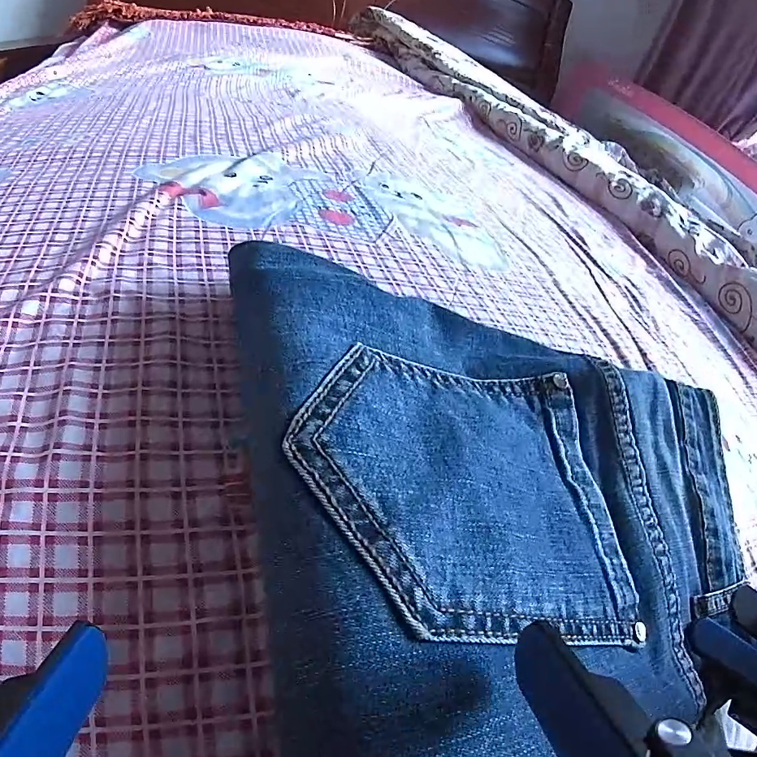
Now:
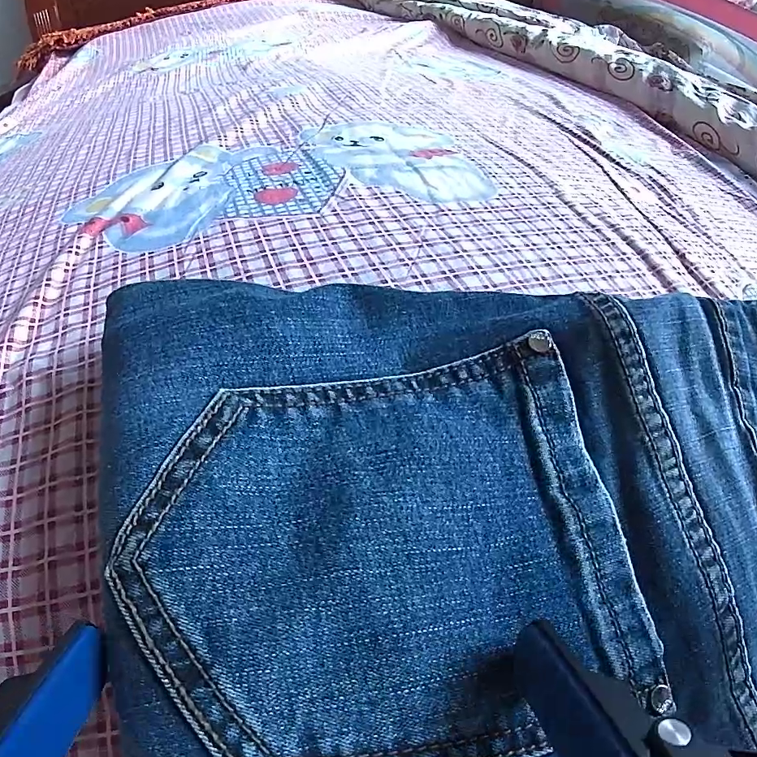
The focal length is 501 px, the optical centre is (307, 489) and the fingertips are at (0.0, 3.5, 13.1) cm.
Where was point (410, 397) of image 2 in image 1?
[477, 392]
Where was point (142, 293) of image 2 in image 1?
[279, 251]
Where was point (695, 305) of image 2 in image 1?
[663, 383]
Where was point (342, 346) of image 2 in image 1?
[428, 345]
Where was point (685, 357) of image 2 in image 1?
[654, 415]
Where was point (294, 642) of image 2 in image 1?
[441, 519]
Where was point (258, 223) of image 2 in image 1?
[325, 235]
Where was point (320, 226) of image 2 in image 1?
[376, 254]
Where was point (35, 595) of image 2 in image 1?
[122, 481]
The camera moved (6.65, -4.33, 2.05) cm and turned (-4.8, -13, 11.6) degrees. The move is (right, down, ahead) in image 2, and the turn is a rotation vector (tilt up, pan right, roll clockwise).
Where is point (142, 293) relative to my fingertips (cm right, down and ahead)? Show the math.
Match in image 1: (279, 251)
Lens distortion: noticeable, but triangulation still works here
Corrected for the turn = (279, 251) rotated by (4.8, 13, -11.6) degrees = (340, 196)
Disparity in x = 340 − 142 = 198 px
Pixels from centre = 340 − 307 = 33 px
Depth = (focal length × move right − pixels from centre × move ahead) / disparity = (501 × 6.65 − 33 × 2.05) / 198 = (3331.65 − 67.65) / 198 = 3264 / 198 = 16.5 cm
Right of the camera ≈ -6.0 cm
Down from the camera ≈ -7.1 cm
From the fingertips = (right, down, depth) − fingertips = (-6.0, -7.1, 16.5) − (0.0, 3.5, 13.1) = (-6.0, -10.6, 3.4) cm
Between the fingers? no
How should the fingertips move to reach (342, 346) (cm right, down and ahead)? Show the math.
Match in image 1: (428, 345)
Lens distortion: small
Corrected for the turn = (428, 345) rotated by (4.8, 13, -11.6) degrees = (522, 248)
Disparity in x = 522 − 342 = 180 px
Pixels from centre = 522 − 307 = 215 px
Depth = (focal length × move right − pixels from centre × move ahead) / disparity = (501 × 6.65 − 215 × 2.05) / 180 = (3331.65 − 440.75) / 180 = 2890.9 / 180 = 16.1 cm
Right of the camera = (x − centre x) × depth / focal length = (342 − 307) × 16.1 / 501 = 1.1 cm
Down from the camera = (y − centre y) × depth / focal length = (346 − 489) × 16.1 / 501 = -4.6 cm
From the fingertips = (right, down, depth) − fingertips = (1.1, -4.6, 16.1) − (0.0, 3.5, 13.1) = (1.1, -8.1, 3.0) cm
Between the fingers? no
